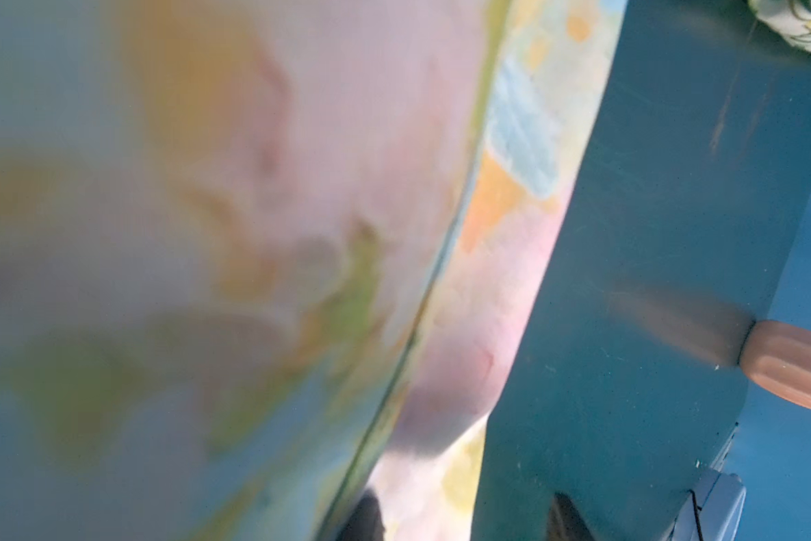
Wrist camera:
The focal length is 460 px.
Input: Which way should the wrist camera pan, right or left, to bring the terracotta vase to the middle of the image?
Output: Right.
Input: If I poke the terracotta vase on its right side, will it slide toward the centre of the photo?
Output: Yes.
